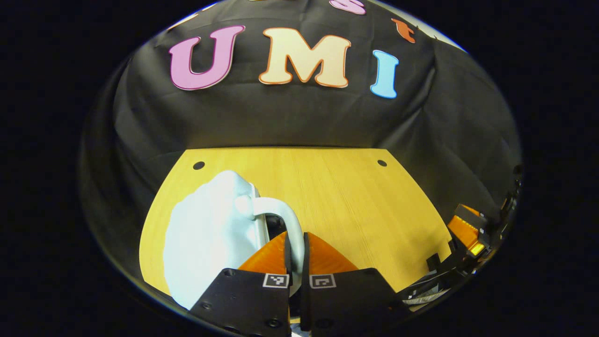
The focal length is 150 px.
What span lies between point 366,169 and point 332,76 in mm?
469

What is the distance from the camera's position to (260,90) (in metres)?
0.451

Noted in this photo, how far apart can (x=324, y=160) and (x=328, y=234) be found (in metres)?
0.363

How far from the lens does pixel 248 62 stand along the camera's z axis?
352 mm

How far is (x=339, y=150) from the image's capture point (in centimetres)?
72.4

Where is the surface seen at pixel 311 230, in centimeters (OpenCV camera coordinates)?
(3.4, 18.3, 38.4)

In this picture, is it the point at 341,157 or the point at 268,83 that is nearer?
the point at 268,83

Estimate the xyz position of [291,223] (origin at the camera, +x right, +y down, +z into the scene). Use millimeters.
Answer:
(-7, 57, 136)

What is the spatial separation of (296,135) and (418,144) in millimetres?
758

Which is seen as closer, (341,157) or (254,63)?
(254,63)

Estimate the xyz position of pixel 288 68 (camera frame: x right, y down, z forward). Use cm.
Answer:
(-4.0, -40.7, 40.4)

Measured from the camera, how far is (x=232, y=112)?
19.42 inches

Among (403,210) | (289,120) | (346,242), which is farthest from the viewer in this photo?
(289,120)

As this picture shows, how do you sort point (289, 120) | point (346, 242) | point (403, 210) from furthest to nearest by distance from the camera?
1. point (289, 120)
2. point (403, 210)
3. point (346, 242)

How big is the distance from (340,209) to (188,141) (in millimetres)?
714

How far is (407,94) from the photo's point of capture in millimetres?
543

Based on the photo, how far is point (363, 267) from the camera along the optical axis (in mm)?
296

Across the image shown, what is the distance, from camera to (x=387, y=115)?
63.4 centimetres

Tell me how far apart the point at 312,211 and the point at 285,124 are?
1.319 feet

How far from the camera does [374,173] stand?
0.608 meters

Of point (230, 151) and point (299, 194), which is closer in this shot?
point (299, 194)

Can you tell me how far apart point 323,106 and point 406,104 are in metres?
0.510

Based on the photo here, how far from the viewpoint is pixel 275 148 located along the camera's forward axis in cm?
67.0
